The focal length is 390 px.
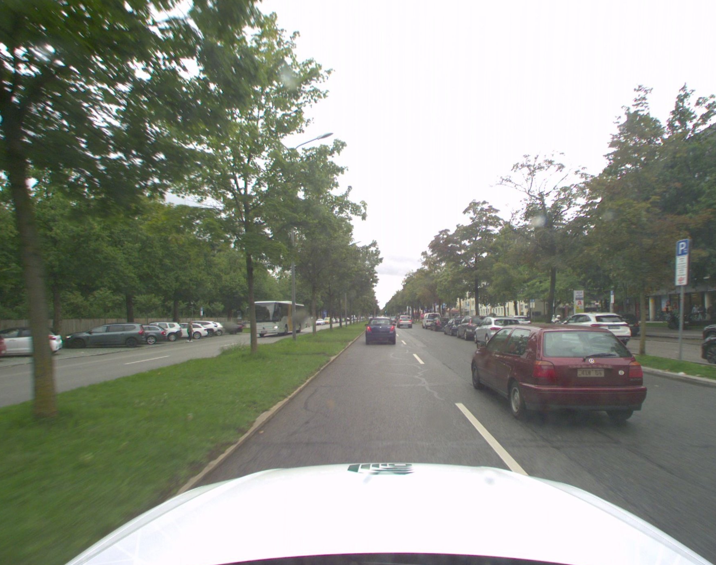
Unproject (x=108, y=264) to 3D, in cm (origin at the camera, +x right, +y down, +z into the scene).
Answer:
(-1707, -116, 2797)

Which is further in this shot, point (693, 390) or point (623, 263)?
point (623, 263)

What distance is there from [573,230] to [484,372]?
41.1 feet

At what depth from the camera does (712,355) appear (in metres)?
10.9

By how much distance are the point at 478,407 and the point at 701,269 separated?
2952 centimetres

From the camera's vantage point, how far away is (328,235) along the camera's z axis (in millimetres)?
13276

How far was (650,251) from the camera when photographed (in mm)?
12708

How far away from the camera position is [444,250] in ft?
104

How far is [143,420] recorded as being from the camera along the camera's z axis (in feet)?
16.7

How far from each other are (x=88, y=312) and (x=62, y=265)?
75.2 feet

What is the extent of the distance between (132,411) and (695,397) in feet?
31.5

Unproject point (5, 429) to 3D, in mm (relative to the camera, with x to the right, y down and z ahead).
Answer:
(-4095, 1698, 4631)

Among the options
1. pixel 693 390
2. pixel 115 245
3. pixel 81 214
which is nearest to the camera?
pixel 81 214

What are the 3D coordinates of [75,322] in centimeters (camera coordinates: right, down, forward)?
(-3020, 438, 4330)

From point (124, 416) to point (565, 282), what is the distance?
51648 mm

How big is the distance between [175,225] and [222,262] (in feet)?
156

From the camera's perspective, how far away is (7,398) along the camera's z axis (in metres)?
8.66

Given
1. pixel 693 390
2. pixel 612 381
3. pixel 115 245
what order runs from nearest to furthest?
pixel 612 381 < pixel 693 390 < pixel 115 245

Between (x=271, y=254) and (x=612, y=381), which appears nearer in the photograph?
(x=612, y=381)

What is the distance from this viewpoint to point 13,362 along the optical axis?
61.5 ft

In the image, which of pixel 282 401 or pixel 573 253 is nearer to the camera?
pixel 282 401

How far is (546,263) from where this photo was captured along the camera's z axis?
17684 millimetres

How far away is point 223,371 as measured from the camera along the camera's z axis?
9808 millimetres
